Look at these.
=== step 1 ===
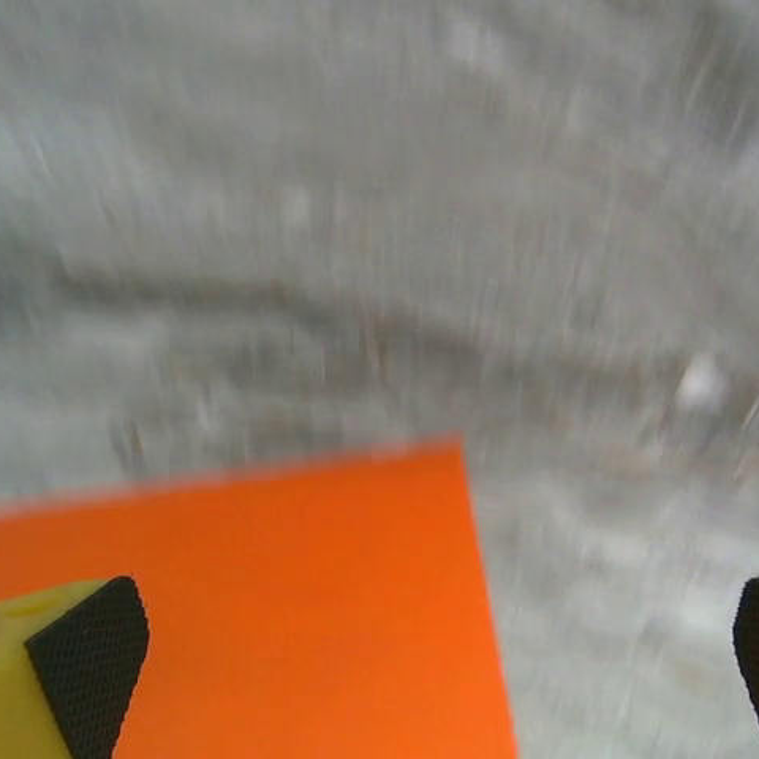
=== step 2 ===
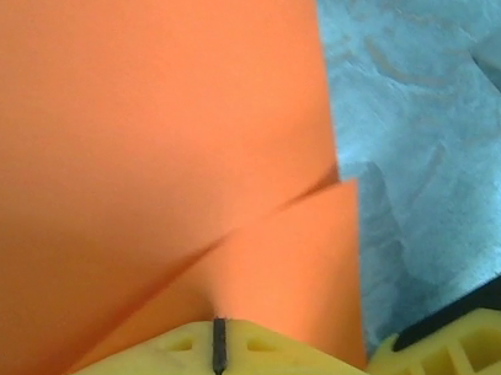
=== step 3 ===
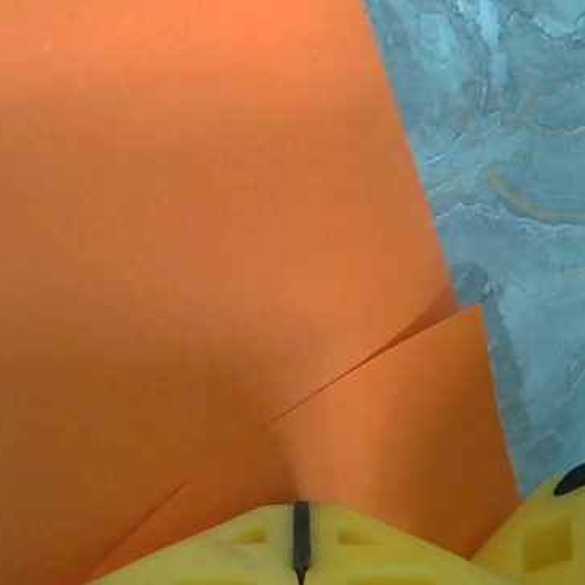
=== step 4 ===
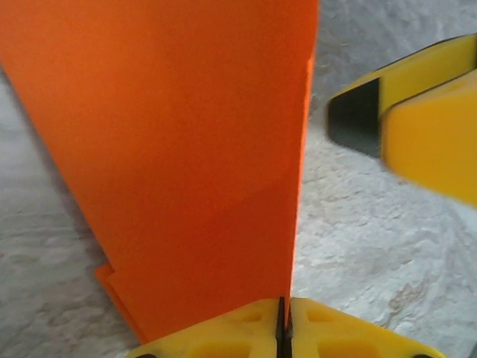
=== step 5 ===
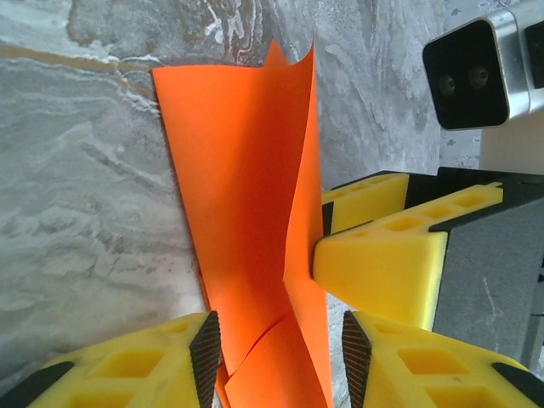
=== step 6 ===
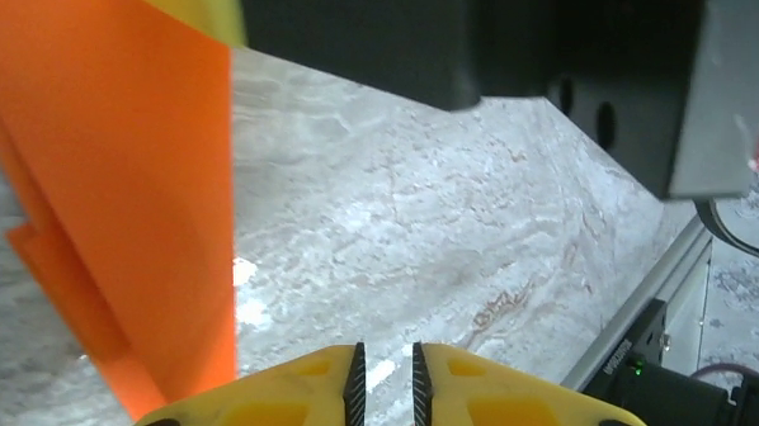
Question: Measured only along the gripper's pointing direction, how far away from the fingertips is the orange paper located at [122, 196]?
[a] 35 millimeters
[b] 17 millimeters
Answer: b

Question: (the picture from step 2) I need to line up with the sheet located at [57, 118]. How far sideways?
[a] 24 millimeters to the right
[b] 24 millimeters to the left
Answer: b

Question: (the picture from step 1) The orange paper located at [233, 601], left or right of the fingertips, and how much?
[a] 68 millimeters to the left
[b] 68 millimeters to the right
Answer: a

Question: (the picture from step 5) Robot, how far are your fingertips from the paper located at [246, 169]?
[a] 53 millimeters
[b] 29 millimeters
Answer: a

